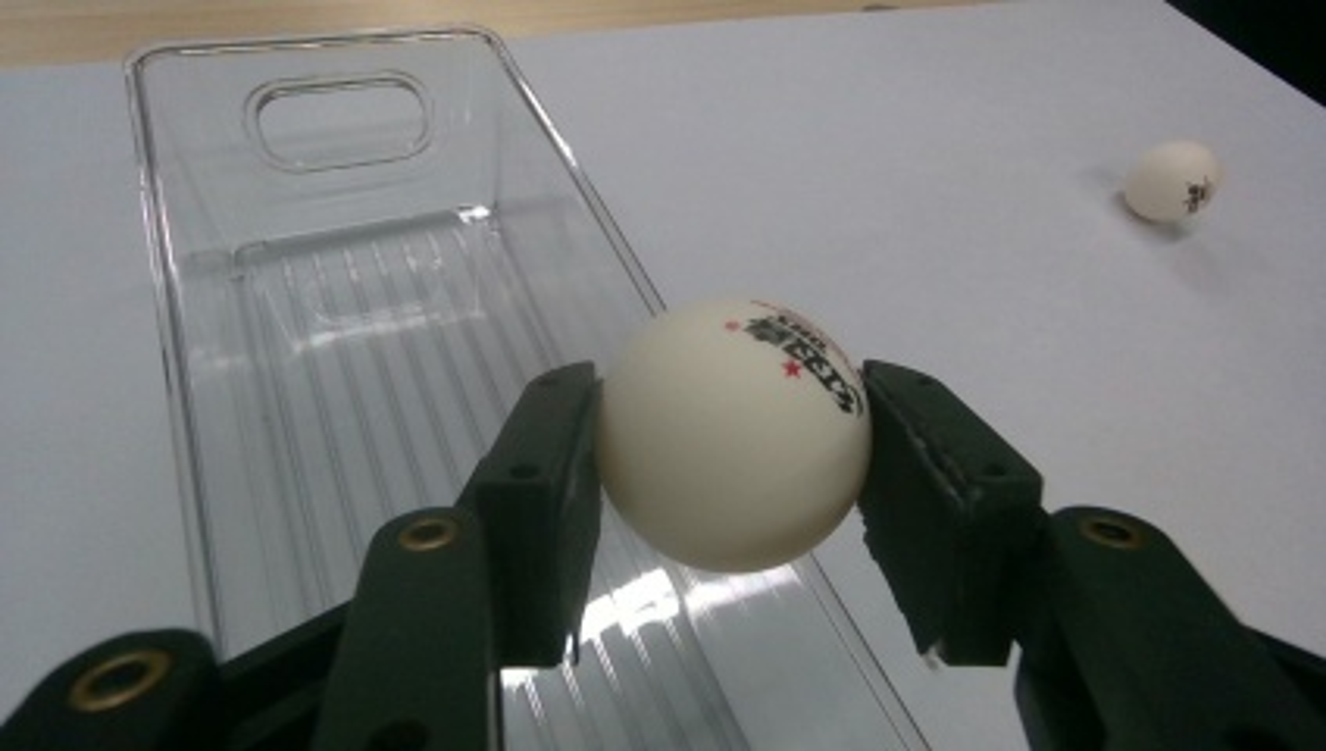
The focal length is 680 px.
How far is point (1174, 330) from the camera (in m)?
0.309
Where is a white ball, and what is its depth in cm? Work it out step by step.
Position in the image: (1171, 179)
Edge pixels: (1155, 148), (1189, 215)
Size in pixels = sqrt((1189 - 1155)**2 + (215 - 148)**2) = 75 px
True size ~ 3.7 cm
Depth = focal length * true size / size in pixels = 680 * 3.7 / 75 = 33.5 cm
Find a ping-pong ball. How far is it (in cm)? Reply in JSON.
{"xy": [733, 417], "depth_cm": 7.3}
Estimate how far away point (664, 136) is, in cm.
32.1
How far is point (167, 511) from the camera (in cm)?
18.6
